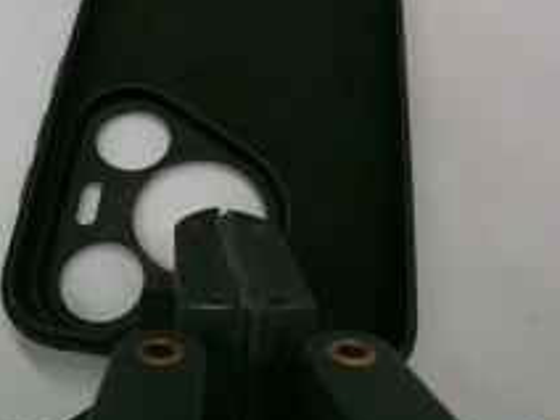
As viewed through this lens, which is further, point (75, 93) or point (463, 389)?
point (75, 93)

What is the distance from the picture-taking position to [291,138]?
139mm

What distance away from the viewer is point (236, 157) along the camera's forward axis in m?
0.135

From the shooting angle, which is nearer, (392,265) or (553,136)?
(392,265)

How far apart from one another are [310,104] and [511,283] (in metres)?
0.059

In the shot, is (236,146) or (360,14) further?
(360,14)

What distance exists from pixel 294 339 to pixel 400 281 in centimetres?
5.6

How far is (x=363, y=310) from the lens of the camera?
11.9 centimetres

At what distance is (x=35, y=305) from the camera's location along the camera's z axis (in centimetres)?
11.4

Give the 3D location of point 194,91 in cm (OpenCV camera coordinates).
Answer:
(-2.2, -3.0, 14.2)

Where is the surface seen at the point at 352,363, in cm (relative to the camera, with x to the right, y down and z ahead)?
(0.8, 1.8, 6.9)

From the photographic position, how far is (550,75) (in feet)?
0.511

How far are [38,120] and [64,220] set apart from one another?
3.0 centimetres

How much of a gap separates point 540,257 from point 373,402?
8.4 centimetres

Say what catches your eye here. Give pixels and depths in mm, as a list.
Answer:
- case [249,54]: 149 mm

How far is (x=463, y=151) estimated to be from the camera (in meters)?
0.143

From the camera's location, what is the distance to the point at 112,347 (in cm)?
10.8

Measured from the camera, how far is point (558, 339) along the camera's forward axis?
12.5cm
